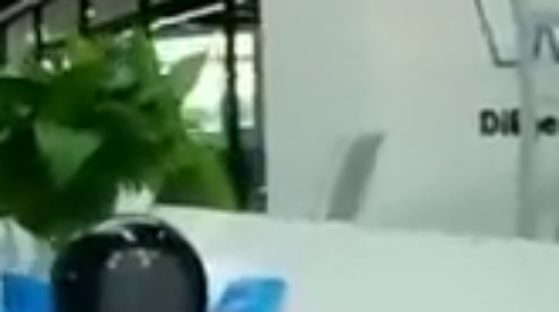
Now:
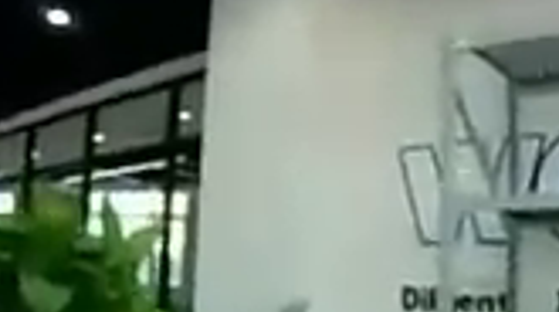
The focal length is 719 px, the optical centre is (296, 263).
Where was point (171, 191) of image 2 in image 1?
[233, 33]
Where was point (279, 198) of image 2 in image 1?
[344, 26]
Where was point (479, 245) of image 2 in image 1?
[558, 64]
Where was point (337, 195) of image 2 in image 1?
[405, 19]
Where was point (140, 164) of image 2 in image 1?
[200, 9]
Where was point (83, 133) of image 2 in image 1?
out of view
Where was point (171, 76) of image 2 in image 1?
out of view
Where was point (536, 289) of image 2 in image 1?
out of view
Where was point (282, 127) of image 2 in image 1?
out of view
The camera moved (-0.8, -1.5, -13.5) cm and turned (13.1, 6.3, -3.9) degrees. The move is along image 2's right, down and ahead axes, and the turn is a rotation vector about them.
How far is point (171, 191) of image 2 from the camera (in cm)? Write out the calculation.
Match in image 1: (233, 33)
Lens distortion: too large to triangulate
Depth by eye: about 464.5 cm
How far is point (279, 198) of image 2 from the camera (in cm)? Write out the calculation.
Match in image 1: (344, 26)
Lens distortion: too large to triangulate
Depth by eye: about 339.0 cm
